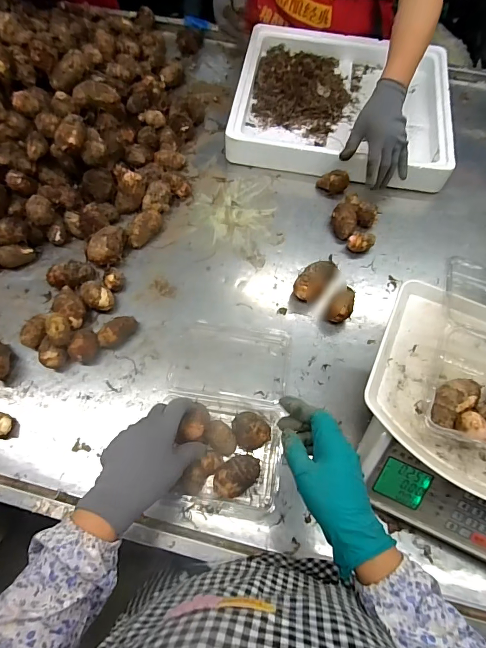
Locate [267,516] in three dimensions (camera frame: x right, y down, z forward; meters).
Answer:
(0.033, 0.259, 0.494)

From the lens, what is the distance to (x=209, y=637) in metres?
0.221

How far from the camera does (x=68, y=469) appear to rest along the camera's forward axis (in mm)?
513

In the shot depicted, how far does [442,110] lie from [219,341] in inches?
26.91

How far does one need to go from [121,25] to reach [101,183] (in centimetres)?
52.3

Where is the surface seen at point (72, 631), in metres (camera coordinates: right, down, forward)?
(-0.149, 0.269, 0.321)

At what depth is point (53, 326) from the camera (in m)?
0.538

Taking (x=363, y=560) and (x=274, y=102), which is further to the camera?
(x=274, y=102)

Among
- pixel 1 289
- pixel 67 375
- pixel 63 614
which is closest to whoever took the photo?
pixel 63 614

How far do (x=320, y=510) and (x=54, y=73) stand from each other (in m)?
0.778

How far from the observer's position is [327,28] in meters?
0.883

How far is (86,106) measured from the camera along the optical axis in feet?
2.155

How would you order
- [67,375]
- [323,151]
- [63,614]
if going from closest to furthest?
1. [63,614]
2. [67,375]
3. [323,151]

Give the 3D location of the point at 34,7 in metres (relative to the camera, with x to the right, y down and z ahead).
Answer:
(-0.540, -0.819, 0.965)

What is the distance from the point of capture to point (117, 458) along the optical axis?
0.393m

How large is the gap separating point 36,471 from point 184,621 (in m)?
0.365

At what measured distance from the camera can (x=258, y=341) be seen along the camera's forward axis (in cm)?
59.7

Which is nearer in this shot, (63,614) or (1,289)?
(63,614)

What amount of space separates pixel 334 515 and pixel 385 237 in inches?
21.12

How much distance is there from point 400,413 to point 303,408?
0.422 feet

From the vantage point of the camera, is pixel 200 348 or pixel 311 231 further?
pixel 311 231

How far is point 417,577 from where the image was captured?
314mm

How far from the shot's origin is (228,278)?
0.647 m
